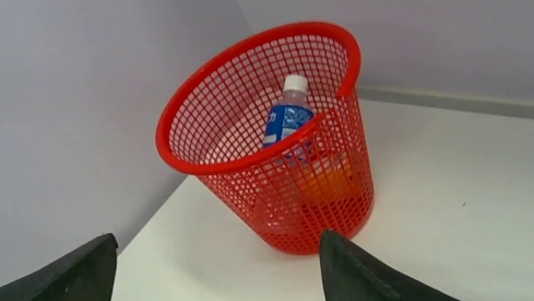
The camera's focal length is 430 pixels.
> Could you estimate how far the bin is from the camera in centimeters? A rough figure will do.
about 48 cm
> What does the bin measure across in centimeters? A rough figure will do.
about 23 cm
